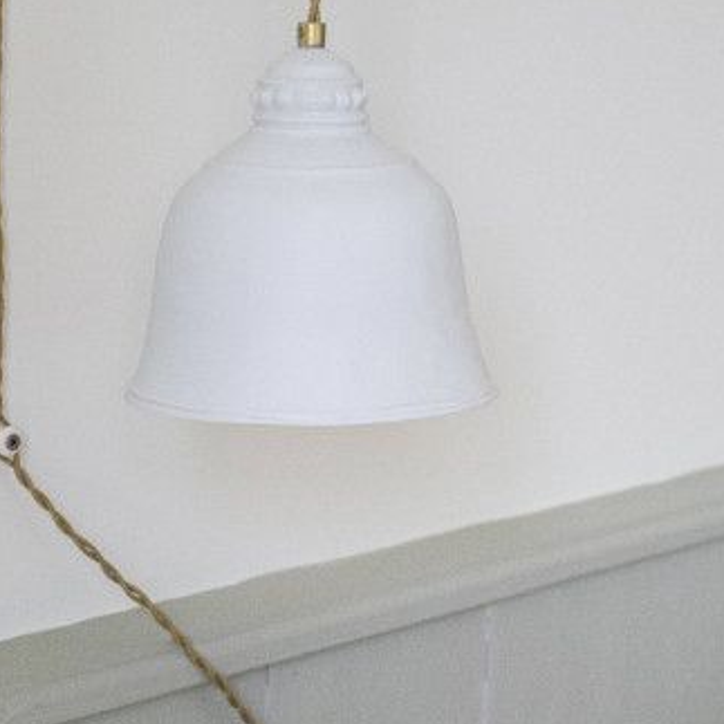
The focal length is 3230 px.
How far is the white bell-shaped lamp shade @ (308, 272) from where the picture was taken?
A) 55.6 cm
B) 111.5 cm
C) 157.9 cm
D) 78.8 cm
C
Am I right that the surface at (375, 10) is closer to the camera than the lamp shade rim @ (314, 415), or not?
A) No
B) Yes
A
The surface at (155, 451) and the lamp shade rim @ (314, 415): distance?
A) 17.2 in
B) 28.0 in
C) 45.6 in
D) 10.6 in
D
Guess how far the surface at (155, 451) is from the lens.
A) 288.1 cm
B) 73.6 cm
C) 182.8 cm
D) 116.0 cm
C
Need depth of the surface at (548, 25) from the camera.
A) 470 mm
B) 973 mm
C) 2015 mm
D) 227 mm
C
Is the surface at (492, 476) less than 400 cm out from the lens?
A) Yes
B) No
A
